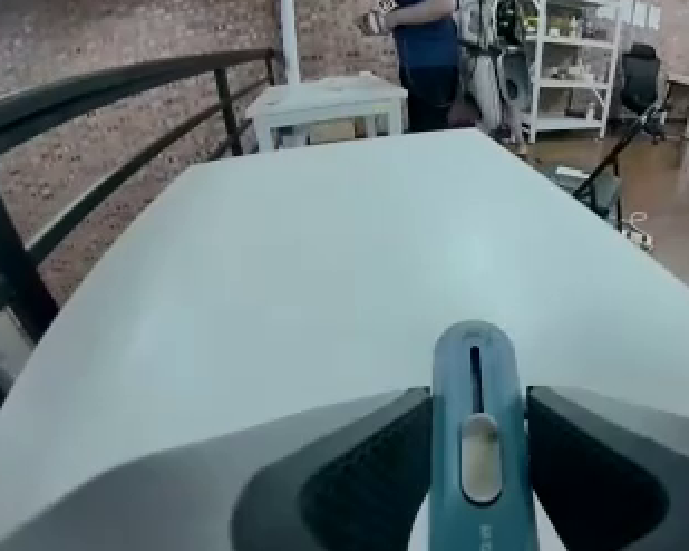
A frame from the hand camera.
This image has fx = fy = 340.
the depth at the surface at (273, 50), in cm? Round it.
Around 256 centimeters
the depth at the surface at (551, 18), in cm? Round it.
Around 203 centimeters
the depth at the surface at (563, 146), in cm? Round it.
Around 247 centimeters
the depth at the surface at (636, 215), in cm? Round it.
Around 144 centimeters
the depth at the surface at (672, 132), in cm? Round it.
Around 255 centimeters
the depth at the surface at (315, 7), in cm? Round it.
Around 242 centimeters
